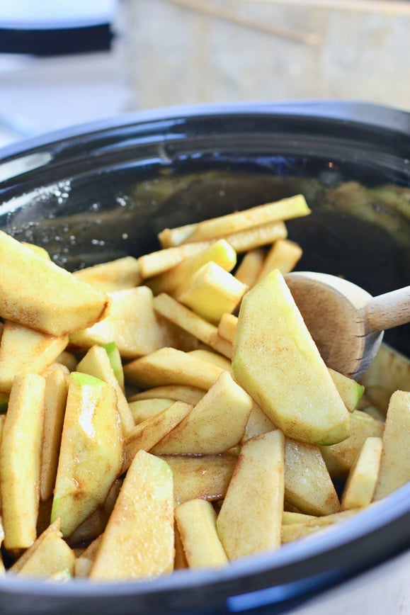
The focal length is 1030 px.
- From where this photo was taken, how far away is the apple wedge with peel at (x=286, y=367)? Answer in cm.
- 36.5 cm
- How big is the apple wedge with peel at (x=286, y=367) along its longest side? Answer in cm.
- 6.0 cm
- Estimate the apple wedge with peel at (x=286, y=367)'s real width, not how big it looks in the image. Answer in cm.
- 3.0 cm
